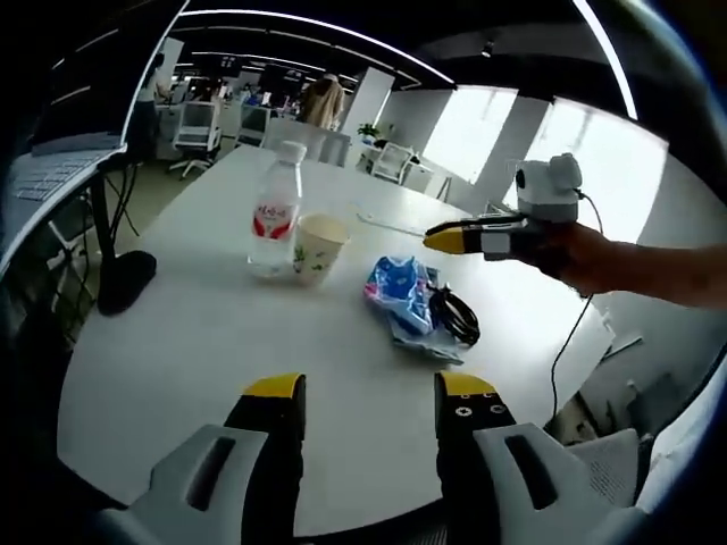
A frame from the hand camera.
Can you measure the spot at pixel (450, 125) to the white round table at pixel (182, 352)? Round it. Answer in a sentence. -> The distance from the spot at pixel (450, 125) to the white round table at pixel (182, 352) is 461 cm.
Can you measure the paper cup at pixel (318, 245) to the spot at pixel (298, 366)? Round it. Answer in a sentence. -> The distance from the paper cup at pixel (318, 245) to the spot at pixel (298, 366) is 14 cm.
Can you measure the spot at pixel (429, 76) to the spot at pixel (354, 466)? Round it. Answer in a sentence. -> The distance from the spot at pixel (429, 76) to the spot at pixel (354, 466) is 557 cm.
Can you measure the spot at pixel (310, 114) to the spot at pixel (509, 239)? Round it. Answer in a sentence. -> The distance from the spot at pixel (310, 114) to the spot at pixel (509, 239) is 271 cm.
